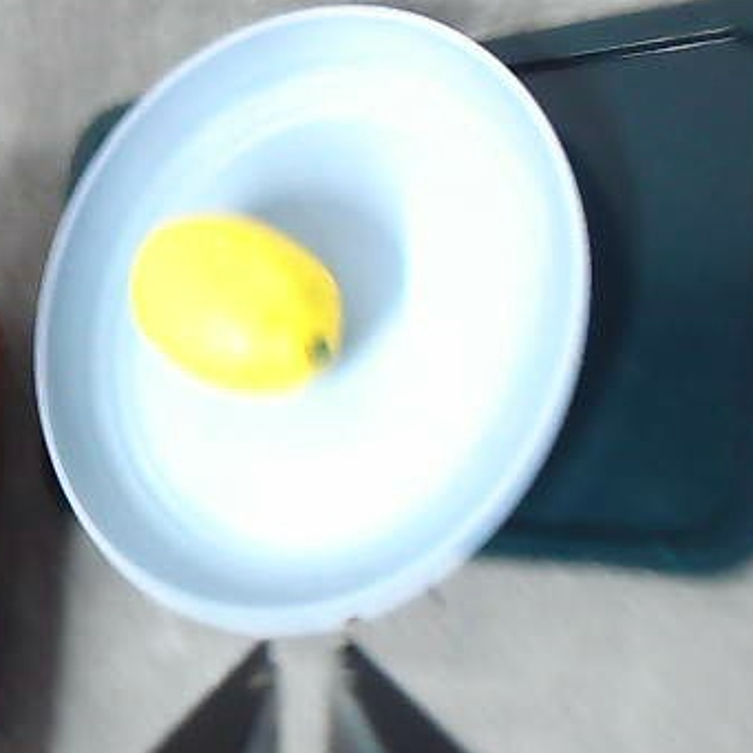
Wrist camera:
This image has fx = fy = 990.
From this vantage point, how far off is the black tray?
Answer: 278 mm
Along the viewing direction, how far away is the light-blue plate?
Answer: 309 mm
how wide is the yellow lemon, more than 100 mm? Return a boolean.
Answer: false
